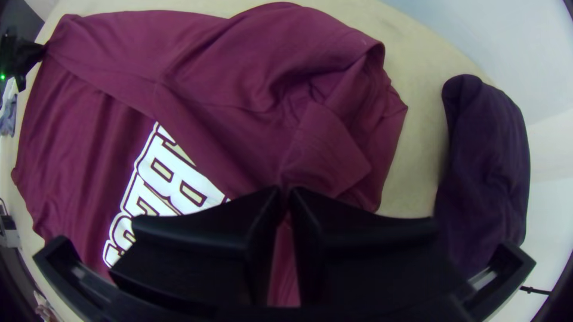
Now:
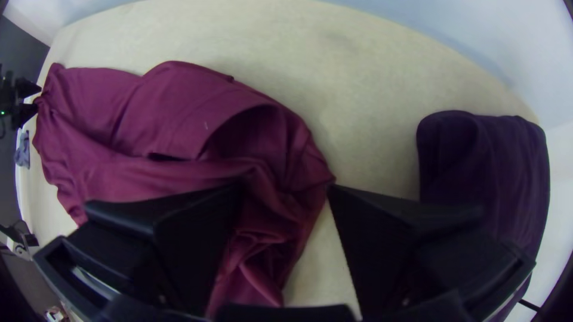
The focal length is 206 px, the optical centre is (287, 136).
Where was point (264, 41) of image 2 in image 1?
[342, 15]
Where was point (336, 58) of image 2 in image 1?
[391, 37]
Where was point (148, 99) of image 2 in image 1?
[278, 23]
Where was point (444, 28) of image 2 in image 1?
[449, 32]
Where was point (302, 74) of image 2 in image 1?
hidden
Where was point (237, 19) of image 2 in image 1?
out of view
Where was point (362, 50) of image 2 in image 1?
[405, 36]
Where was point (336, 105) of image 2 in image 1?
[396, 66]
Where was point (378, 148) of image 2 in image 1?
[423, 97]
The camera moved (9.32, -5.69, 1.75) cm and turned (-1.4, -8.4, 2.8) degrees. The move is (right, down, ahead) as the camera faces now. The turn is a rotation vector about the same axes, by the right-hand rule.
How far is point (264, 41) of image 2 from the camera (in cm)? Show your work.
Match in image 1: (342, 15)
Lens distortion: too large to triangulate
Depth ≈ 14.7 cm
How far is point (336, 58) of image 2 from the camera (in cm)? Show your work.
Match in image 1: (391, 37)
Lens distortion: too large to triangulate
Depth ≈ 13.9 cm
